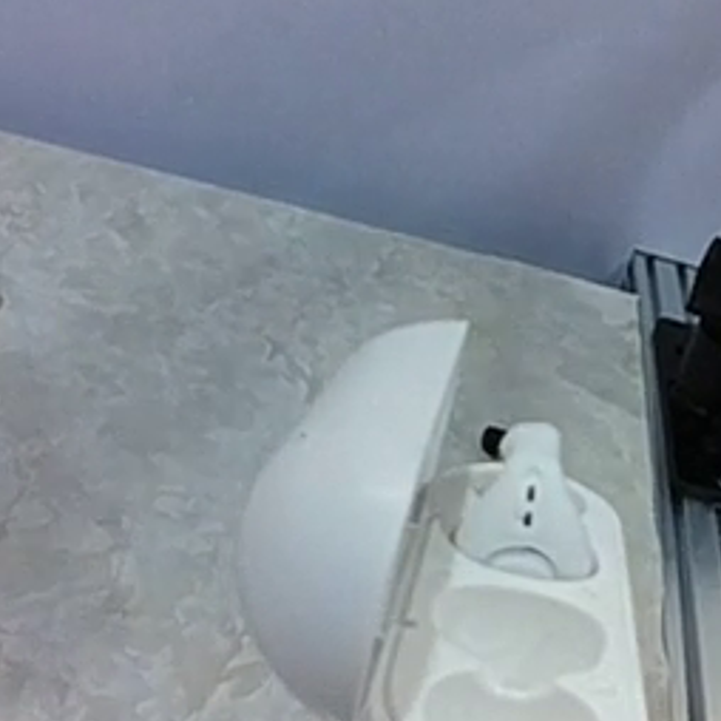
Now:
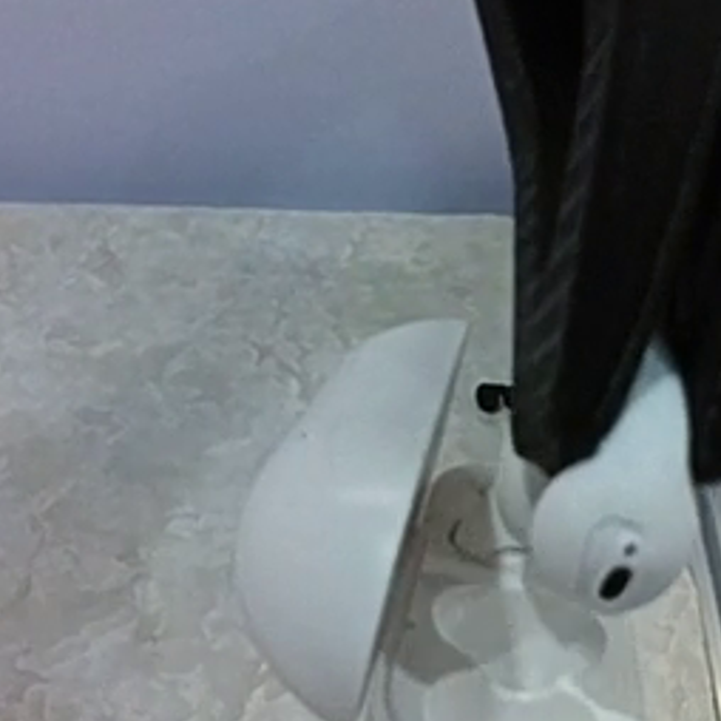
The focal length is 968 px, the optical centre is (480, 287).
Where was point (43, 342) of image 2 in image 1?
[57, 288]
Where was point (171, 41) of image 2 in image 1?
[242, 20]
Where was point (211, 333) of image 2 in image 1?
[227, 318]
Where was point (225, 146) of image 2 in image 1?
[271, 136]
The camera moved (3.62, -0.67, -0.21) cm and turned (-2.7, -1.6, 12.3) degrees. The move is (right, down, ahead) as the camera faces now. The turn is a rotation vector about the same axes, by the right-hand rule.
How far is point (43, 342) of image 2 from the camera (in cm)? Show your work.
Match in image 1: (57, 288)
Lens distortion: too large to triangulate
Estimated depth: about 61.5 cm
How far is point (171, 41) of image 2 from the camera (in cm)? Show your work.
Match in image 1: (242, 20)
Lens distortion: too large to triangulate
Estimated depth: about 77.0 cm
